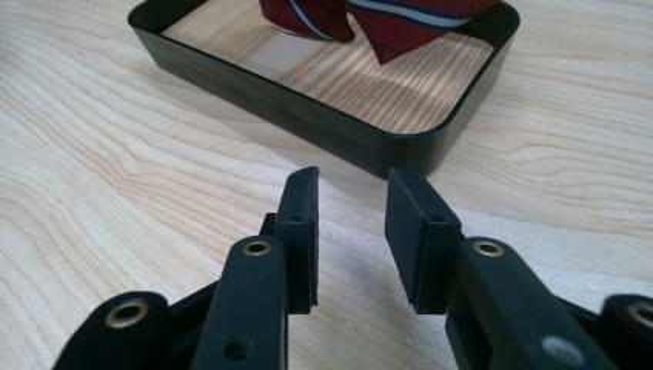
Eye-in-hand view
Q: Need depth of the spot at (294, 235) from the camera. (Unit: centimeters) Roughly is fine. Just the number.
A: 7
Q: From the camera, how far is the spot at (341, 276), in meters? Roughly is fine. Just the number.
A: 0.12
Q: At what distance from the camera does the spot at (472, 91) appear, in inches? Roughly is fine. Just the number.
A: 5
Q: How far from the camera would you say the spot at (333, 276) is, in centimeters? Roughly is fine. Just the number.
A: 12
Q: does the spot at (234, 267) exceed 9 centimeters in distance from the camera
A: no
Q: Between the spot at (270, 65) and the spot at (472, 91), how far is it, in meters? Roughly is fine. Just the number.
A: 0.11
